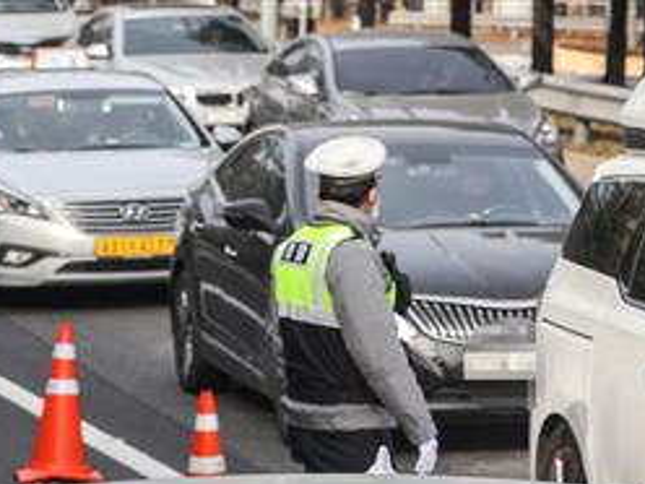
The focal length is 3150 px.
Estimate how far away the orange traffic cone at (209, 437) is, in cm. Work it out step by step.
Opposite edges: (207, 388), (206, 475)
True span ~ 39.2 cm
Span in pixels = sqrt((207 - 206)**2 + (475 - 388)**2) = 87 px
Depth = focal length * true span / span in pixels = 3150 * 39.2 / 87 = 1419.3 cm
